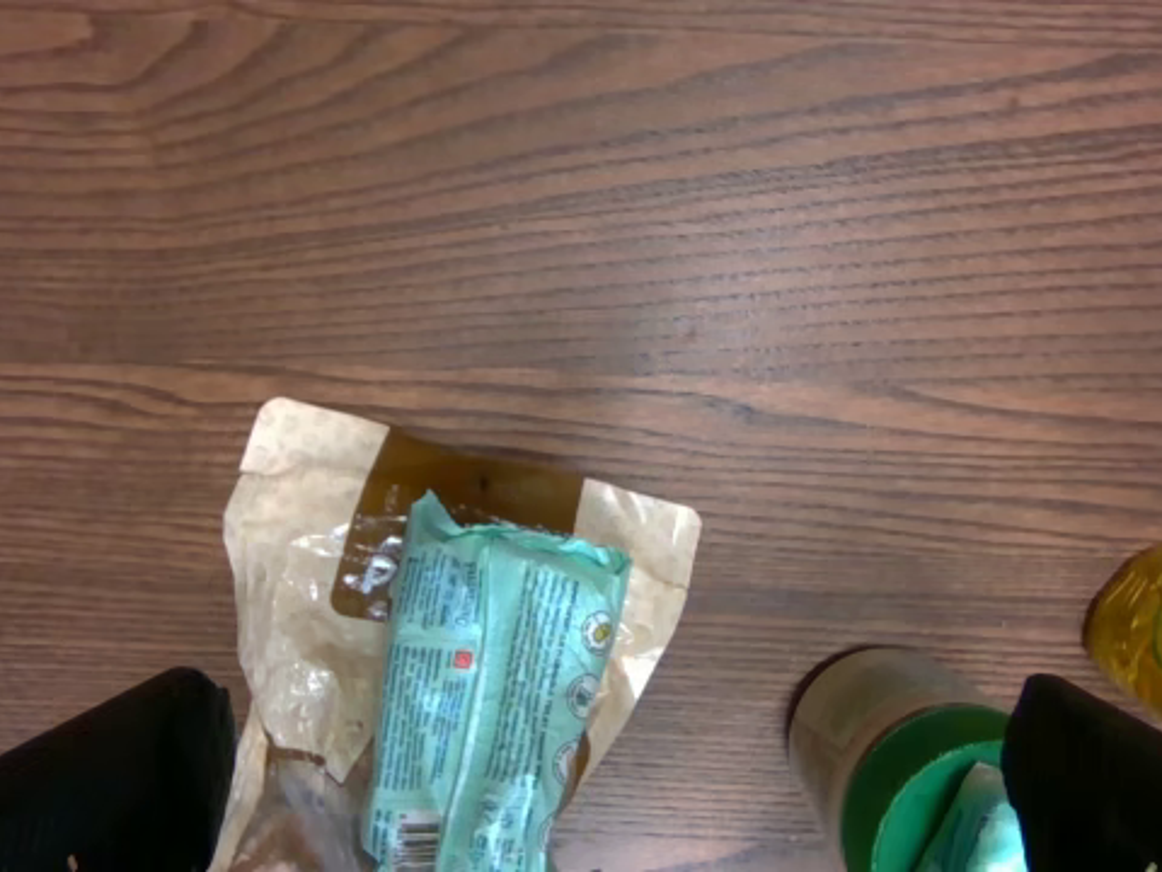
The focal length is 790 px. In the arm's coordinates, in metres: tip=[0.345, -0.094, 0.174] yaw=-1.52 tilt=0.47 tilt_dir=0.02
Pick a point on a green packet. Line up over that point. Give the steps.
Green packet: at (507, 592)
Where the gripper would land: (585, 548)
Error right in the image ≈ -0.025 m
Error up in the image ≈ -0.013 m
Image right, in the arm's axes = (cos(yaw), sin(yaw)) = (cos(-1.52), sin(-1.52)) = (0.051, -0.999)
Image up, in the arm's axes = (-sin(yaw), cos(yaw)) = (0.999, 0.051)
Move = error right × image right + error up × image up = -0.025 × (0.051, -0.999) + (-0.013) × (0.999, 0.051) = (-0.014, 0.024) m
Target = tip + move = (0.345, -0.094) + (-0.014, 0.024) = (0.331, -0.070) m
Length of the move = √((-0.014)² + 0.024²) = 0.028 m
Lined up before the move (within 0.02 m)? 0.028 ≥ 0.02, so no
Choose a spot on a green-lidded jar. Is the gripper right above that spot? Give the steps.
Green-lidded jar: at (894, 725)
Where the gripper would land: (585, 548)
Error right in the image ≈ 0.085 m
Error up in the image ≈ -0.044 m
Image right, in the arm's axes = (cos(yaw), sin(yaw)) = (cos(-1.52), sin(-1.52)) = (0.051, -0.999)
Image up, in the arm's axes = (-sin(yaw), cos(yaw)) = (0.999, 0.051)
Move = error right × image right + error up × image up = 0.085 × (0.051, -0.999) + (-0.044) × (0.999, 0.051) = (-0.040, -0.087) m
Target = tip + move = (0.345, -0.094) + (-0.040, -0.087) = (0.305, -0.181) m
Length of the move = √((-0.040)² + (-0.087)²) = 0.096 m
Lined up (within 0.02 m)? 0.096 ≥ 0.02, so no
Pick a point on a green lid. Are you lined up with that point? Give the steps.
Green lid: at (911, 773)
Where the gripper would land: (585, 548)
Error right in the image ≈ 0.081 m
Error up in the image ≈ -0.048 m
Image right, in the arm's axes = (cos(yaw), sin(yaw)) = (cos(-1.52), sin(-1.52)) = (0.051, -0.999)
Image up, in the arm's axes = (-sin(yaw), cos(yaw)) = (0.999, 0.051)
Move = error right × image right + error up × image up = 0.081 × (0.051, -0.999) + (-0.048) × (0.999, 0.051) = (-0.044, -0.083) m
Target = tip + move = (0.345, -0.094) + (-0.044, -0.083) = (0.301, -0.177) m
Length of the move = √((-0.044)² + (-0.083)²) = 0.094 m
Lined up (within 0.02 m)? 0.094 ≥ 0.02, so no
